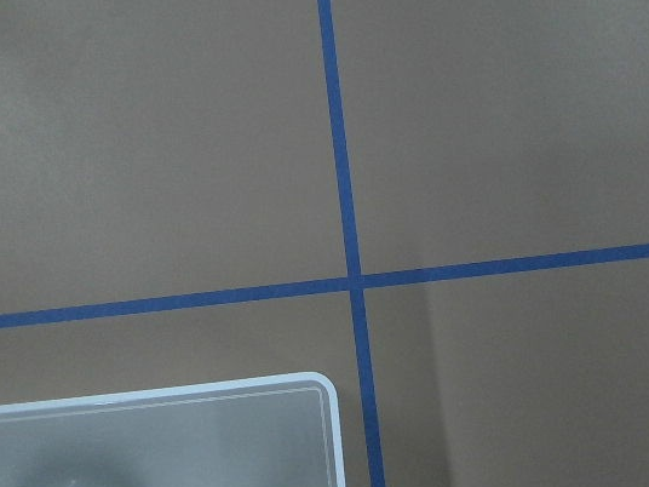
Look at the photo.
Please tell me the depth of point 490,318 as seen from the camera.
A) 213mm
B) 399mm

B)

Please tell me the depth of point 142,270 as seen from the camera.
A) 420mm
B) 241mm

A)

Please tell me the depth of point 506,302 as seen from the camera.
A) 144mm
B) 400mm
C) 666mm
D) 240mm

B)

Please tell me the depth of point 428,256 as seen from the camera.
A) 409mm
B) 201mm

A)

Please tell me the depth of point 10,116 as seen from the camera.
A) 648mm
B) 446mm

B)

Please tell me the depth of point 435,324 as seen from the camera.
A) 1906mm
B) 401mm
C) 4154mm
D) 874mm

B)

